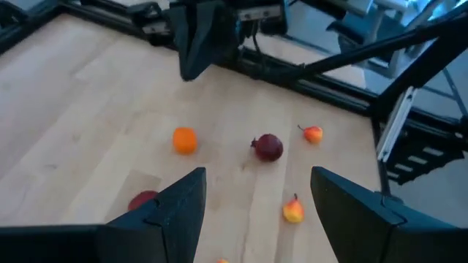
In order to align with the small pear-shaped fruit at x=293, y=209, should the arm translate left or right?
Confirmed: right.

